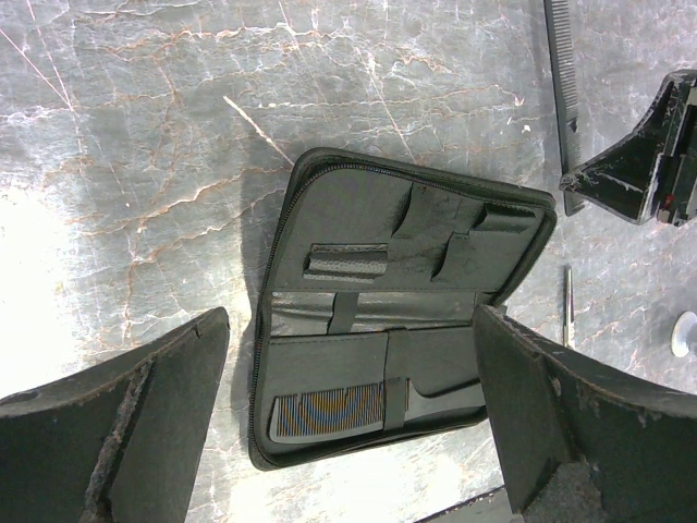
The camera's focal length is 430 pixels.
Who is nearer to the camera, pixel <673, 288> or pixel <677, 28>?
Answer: Pixel <677, 28>
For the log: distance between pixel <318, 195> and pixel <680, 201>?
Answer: ~23.7 cm
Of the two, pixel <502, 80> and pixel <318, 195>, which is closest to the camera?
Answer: Pixel <318, 195>
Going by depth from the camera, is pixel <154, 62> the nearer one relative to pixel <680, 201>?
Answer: Yes
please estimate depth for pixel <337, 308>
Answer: ~28.8 cm
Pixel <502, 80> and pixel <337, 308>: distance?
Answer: ~22.8 cm
